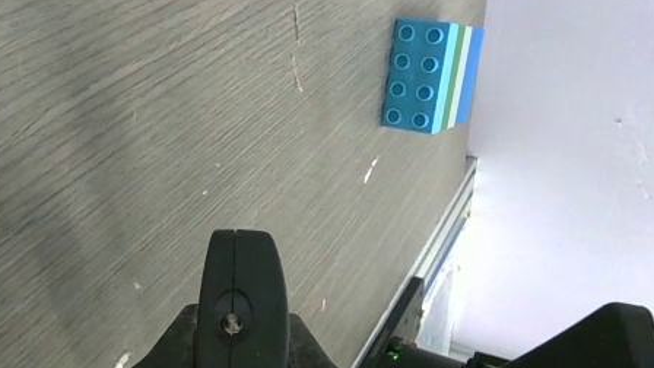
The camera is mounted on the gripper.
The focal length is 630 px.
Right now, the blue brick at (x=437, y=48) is 10.7 inches from the gripper tips.
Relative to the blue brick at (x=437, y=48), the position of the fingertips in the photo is lower.
